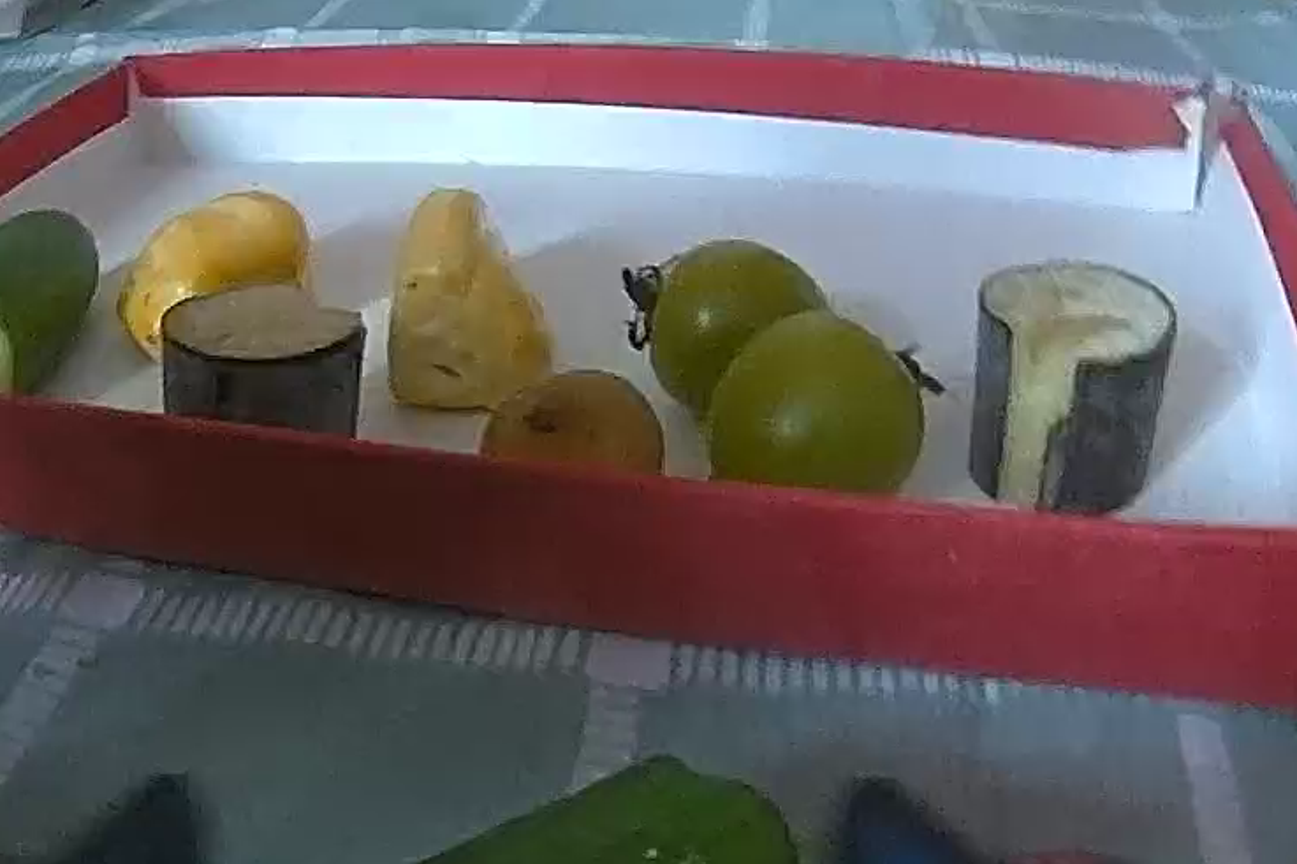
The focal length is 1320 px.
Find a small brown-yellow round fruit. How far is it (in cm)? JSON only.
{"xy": [572, 416], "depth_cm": 21.0}
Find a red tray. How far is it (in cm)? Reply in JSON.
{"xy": [1257, 565], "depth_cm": 16.0}
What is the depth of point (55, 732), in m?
0.193
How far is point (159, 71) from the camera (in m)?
0.382
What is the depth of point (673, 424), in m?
0.250
